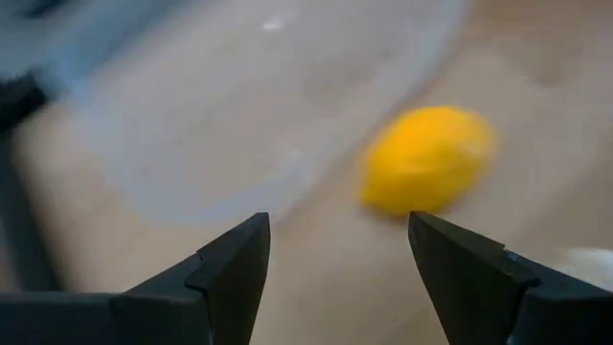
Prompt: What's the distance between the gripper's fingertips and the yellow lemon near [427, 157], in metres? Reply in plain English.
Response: The distance from the fingertips to the yellow lemon near [427, 157] is 0.063 metres.

